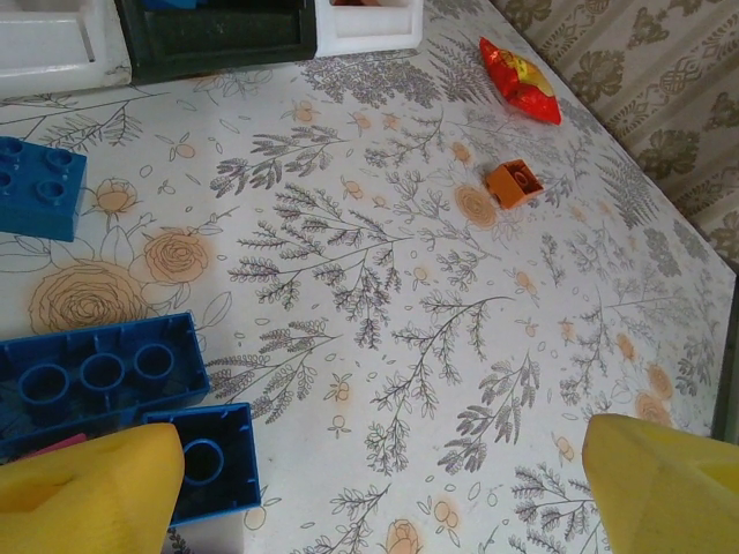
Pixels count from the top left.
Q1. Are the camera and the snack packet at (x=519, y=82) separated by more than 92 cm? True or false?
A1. False.

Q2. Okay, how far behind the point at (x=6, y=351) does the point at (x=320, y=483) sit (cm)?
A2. How much farther the point at (x=320, y=483) is than the point at (x=6, y=351) from the camera: 4.9 cm.

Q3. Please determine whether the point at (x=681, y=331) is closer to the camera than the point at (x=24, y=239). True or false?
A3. False.

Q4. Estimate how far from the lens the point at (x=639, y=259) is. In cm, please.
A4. The camera is separated from the point at (x=639, y=259) by 43.7 cm.

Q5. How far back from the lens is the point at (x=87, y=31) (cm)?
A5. From the viewpoint of this photo, the point at (x=87, y=31) is 18.8 cm away.

